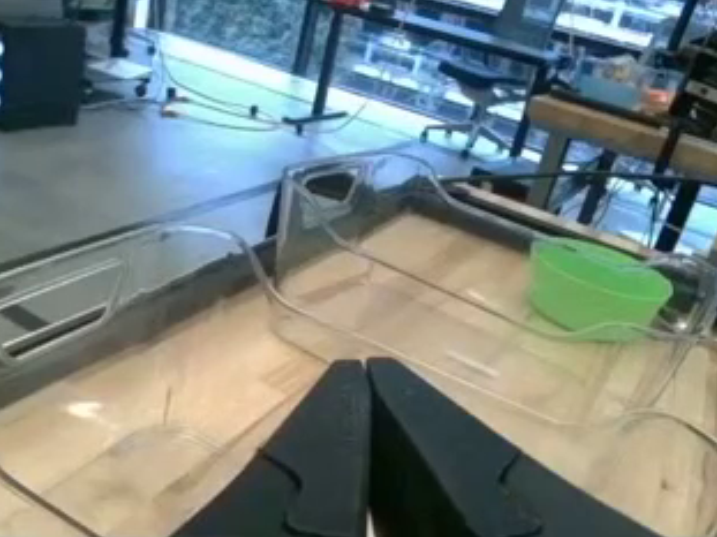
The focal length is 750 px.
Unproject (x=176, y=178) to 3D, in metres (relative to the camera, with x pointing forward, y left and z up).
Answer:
(3.359, 0.836, 0.411)

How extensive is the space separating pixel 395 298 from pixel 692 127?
287mm

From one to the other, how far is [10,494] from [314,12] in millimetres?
4777

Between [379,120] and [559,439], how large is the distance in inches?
173.99

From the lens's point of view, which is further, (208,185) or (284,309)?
(208,185)

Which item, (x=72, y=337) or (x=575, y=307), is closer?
(x=72, y=337)

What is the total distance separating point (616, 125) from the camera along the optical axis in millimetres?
1867

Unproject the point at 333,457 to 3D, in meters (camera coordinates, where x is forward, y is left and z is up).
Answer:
(0.075, 0.003, -0.019)

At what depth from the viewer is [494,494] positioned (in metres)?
0.068

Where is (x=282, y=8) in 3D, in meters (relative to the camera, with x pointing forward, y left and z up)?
(4.838, 0.504, 1.701)

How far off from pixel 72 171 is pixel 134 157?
1.289 feet

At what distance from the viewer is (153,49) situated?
4.798 meters

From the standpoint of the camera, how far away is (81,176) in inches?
122.76

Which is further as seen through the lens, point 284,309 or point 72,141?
point 72,141

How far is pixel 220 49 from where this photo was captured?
5062 mm

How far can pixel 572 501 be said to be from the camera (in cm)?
6.7

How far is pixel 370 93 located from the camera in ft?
15.512

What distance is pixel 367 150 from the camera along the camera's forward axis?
430.0 cm

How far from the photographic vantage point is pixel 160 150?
3.683 metres

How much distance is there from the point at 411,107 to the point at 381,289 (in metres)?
4.188

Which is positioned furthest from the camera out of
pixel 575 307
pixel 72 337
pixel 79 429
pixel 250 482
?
pixel 575 307

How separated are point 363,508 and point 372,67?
479.2 centimetres

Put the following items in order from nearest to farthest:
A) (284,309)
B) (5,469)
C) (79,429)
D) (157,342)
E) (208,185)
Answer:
(5,469), (79,429), (157,342), (284,309), (208,185)
